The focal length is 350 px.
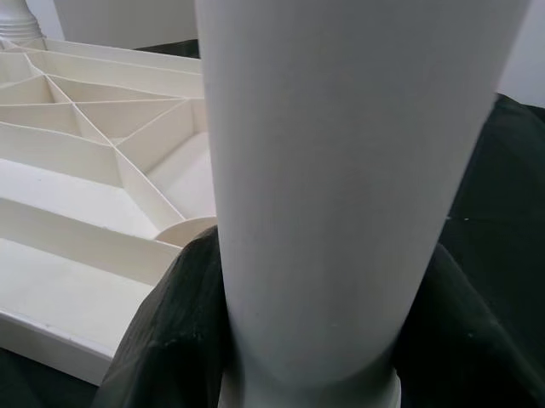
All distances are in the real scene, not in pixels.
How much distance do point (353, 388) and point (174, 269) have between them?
0.128 ft

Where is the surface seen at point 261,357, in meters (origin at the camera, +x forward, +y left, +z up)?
(0.061, 0.002, -0.028)

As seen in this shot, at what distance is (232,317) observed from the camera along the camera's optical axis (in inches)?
2.44

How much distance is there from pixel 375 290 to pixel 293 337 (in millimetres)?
16

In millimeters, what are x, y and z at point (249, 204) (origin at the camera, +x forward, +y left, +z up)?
(52, 3, -1)

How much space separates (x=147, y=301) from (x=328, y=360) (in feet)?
0.109

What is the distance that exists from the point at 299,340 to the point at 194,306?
18 mm

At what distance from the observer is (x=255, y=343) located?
0.061 meters

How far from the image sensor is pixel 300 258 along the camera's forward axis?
51mm

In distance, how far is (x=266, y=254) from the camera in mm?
53

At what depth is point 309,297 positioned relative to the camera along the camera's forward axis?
0.174ft

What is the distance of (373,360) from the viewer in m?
0.061

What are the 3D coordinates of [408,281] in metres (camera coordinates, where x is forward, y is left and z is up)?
(0.056, -0.022, -0.013)

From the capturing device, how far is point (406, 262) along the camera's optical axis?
0.053 meters

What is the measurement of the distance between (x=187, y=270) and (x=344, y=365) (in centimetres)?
3.2

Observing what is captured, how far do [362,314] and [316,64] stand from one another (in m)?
0.039

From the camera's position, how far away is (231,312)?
0.062 m

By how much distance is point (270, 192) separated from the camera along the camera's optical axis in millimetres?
51
